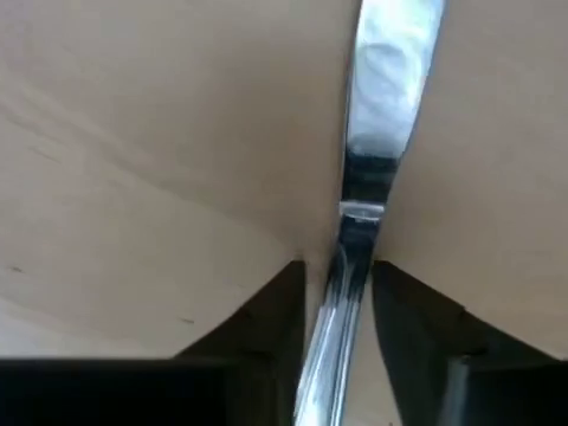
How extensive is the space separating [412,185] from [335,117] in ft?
0.096

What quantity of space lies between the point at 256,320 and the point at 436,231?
2.61 inches

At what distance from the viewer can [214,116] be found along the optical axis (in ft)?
0.327

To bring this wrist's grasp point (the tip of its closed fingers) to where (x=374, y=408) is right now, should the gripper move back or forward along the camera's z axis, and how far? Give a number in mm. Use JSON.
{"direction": "forward", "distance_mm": 20}

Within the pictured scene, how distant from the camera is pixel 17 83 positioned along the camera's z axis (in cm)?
9.6

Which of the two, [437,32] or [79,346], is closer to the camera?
[437,32]

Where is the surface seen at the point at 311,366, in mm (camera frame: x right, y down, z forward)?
(8, 43, 108)

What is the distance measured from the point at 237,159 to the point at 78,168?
1.62 inches

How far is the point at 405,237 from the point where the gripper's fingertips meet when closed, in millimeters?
21

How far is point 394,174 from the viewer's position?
9.7cm

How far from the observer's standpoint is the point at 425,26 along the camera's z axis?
0.295 ft

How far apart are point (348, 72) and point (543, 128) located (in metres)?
0.058

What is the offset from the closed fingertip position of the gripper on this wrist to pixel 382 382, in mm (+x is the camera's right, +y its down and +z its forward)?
(14, 36, 10)

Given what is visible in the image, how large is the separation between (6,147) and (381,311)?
0.103 metres

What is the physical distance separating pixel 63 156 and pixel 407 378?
3.87 inches

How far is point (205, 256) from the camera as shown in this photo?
0.111 metres

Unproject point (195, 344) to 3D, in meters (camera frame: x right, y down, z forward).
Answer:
(-0.014, 0.021, 0.063)

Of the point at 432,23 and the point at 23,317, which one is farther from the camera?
the point at 23,317

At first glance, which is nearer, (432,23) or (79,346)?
(432,23)

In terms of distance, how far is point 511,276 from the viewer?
11.5 centimetres

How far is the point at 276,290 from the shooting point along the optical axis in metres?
0.082

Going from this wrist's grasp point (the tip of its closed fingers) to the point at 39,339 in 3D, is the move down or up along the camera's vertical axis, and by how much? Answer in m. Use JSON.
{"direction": "down", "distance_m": 0.020}

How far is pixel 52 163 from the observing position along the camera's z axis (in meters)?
0.102

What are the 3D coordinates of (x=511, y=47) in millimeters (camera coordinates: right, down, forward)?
(60, -43, 96)

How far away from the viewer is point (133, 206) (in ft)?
0.348
